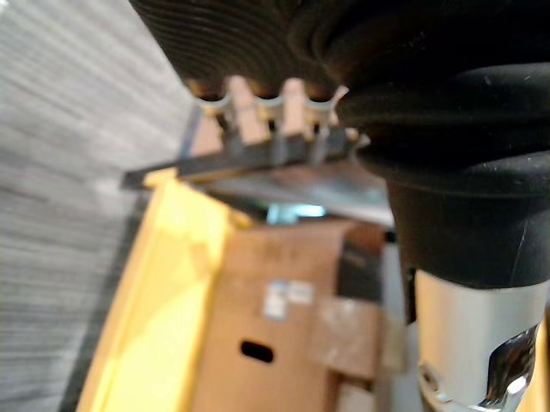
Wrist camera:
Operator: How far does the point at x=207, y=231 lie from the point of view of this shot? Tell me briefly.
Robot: Close to 57.5 centimeters.
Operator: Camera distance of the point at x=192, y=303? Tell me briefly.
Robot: It's 53.2 centimeters away.
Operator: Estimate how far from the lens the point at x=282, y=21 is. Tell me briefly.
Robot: Its depth is about 7.1 centimeters.
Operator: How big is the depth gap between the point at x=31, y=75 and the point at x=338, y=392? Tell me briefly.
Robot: Something like 10.0 centimeters.
